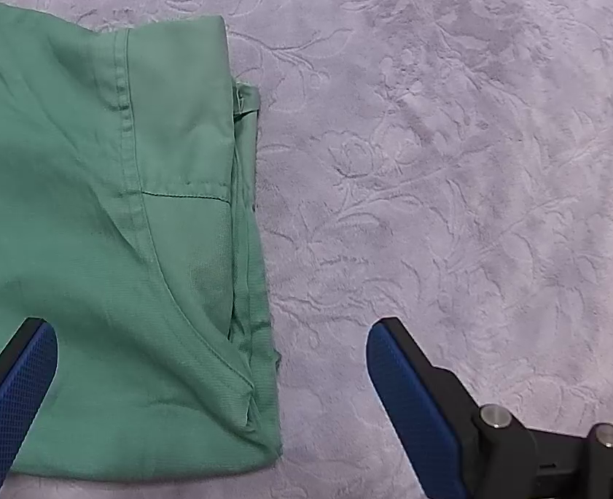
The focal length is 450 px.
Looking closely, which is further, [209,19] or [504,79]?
[504,79]

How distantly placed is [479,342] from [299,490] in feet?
0.476

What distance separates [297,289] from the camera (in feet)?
0.880

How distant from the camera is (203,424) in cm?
22.4

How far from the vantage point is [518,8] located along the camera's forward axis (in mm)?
337

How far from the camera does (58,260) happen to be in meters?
0.212

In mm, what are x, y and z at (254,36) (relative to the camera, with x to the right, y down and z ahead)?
(-33, -152, 295)

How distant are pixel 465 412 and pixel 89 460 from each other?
0.212m

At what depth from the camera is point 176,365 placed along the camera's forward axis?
21.3 centimetres

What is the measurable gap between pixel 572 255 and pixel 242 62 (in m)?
0.284

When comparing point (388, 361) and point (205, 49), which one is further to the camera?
point (205, 49)

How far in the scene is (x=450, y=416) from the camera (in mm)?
83

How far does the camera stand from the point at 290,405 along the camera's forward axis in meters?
0.253

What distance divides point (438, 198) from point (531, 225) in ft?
0.269

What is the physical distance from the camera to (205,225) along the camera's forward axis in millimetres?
229

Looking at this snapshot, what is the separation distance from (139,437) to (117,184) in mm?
139

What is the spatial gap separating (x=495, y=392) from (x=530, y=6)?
1.077ft

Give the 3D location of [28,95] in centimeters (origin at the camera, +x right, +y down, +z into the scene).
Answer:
(-16.9, -9.4, 22.6)

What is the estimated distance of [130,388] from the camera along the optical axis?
8.62 inches

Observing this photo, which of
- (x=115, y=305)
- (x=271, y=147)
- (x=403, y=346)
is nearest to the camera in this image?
(x=403, y=346)

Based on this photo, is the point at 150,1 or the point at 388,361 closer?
the point at 388,361

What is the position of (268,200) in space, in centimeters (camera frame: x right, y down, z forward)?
(-2.3, -3.0, 27.7)

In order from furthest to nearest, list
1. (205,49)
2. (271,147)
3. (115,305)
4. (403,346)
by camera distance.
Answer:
1. (271,147)
2. (205,49)
3. (115,305)
4. (403,346)
